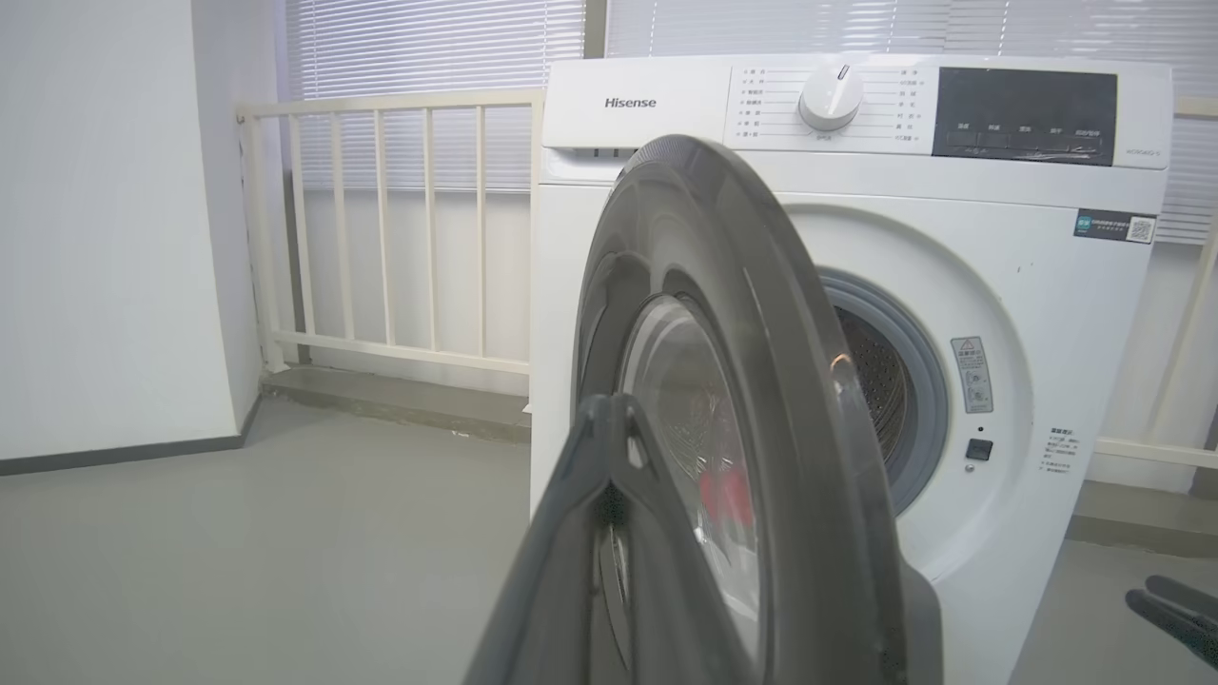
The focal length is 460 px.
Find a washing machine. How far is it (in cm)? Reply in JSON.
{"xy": [962, 169], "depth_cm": 40.8}
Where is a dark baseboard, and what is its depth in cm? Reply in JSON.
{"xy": [99, 455], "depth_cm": 122.0}
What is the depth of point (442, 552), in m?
0.946
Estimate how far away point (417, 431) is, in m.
1.478
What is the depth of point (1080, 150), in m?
0.382
